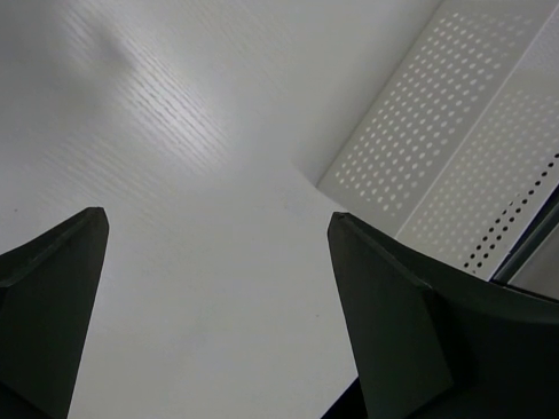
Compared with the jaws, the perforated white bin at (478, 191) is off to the right.
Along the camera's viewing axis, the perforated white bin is 0.405 metres out.
